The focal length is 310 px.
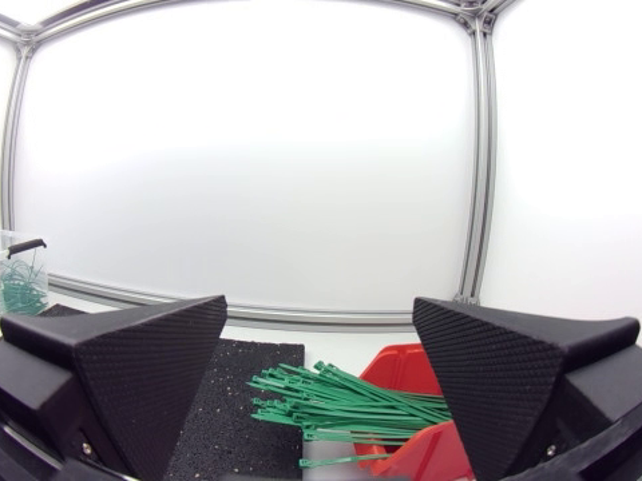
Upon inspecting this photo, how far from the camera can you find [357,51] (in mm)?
555

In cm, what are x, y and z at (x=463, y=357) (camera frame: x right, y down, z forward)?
(3.7, 3.1, 7.0)

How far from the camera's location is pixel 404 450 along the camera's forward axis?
0.20m

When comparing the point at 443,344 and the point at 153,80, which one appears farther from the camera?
the point at 153,80

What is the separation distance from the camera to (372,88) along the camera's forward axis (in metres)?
0.58

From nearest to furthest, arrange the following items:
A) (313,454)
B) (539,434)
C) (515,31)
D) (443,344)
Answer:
(539,434), (443,344), (313,454), (515,31)

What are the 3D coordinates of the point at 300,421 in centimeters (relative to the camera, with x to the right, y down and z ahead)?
(-1.9, 16.6, 24.2)

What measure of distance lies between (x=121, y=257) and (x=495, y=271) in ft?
2.80

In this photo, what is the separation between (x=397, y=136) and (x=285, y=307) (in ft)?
1.43

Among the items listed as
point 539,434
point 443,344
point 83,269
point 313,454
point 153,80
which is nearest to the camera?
point 539,434

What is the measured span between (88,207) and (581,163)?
1.01 metres

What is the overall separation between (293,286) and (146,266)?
13.93 inches

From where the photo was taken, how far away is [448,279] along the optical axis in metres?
0.66

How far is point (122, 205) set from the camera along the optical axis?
601 millimetres

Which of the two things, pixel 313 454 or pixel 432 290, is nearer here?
pixel 313 454

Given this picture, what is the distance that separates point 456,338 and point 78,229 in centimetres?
85.8

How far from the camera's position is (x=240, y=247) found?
2.071ft

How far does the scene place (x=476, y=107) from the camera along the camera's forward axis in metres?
0.57

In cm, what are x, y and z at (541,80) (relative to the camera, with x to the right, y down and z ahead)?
(38.9, -27.6, 37.5)

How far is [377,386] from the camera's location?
1.103 feet

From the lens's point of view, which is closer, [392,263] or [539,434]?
[539,434]

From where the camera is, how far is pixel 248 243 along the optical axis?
0.63 m

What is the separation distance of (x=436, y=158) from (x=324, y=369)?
1.621 feet
